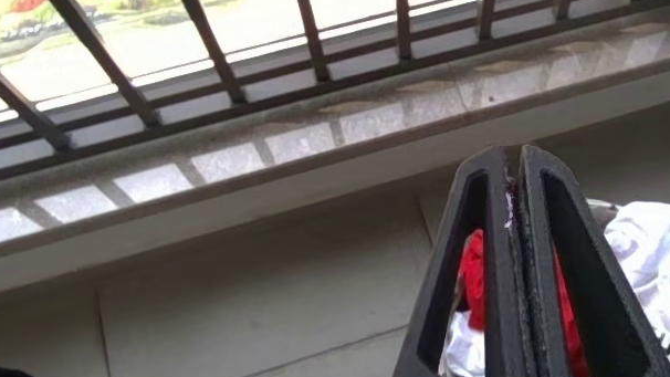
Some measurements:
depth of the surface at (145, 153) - 122 cm
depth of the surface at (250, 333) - 137 cm
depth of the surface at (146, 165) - 121 cm
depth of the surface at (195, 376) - 135 cm
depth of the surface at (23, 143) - 119 cm
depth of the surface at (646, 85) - 129 cm
